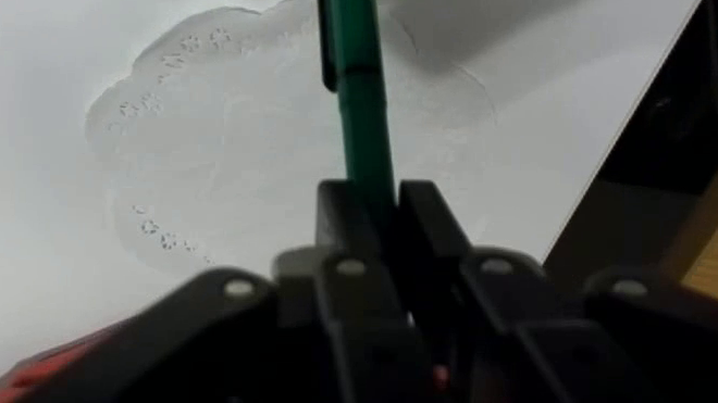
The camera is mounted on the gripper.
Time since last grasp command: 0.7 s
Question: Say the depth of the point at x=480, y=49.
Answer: about 43.7 cm

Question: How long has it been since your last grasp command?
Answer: 0.7 seconds

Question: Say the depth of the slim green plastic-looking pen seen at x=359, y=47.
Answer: about 17.7 cm

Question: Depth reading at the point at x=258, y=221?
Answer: about 52.0 cm

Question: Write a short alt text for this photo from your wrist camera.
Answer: A black robot gripper holds a green pen above a white surface with a scalloped white doily on it.

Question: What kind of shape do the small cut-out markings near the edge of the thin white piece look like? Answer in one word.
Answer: Flowers

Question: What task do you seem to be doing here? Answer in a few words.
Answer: Holding or moving a green pen

